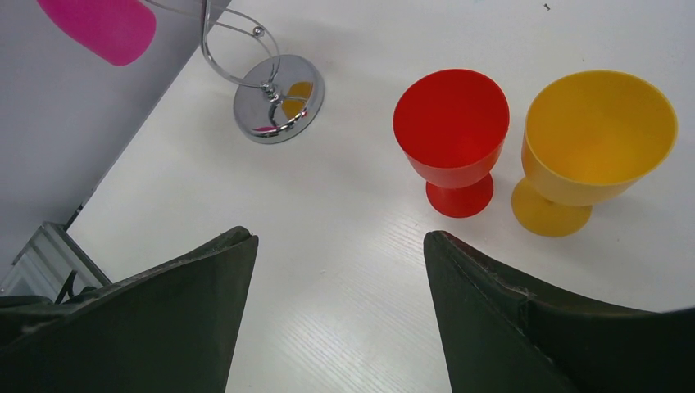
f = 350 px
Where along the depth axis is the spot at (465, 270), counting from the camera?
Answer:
10.2 cm
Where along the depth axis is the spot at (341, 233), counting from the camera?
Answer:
43.9 cm
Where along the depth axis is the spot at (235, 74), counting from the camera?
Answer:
59.7 cm
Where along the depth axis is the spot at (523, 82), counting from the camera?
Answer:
42.4 cm
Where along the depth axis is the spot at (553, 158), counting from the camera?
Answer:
29.0 cm
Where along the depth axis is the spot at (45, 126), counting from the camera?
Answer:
57.4 cm
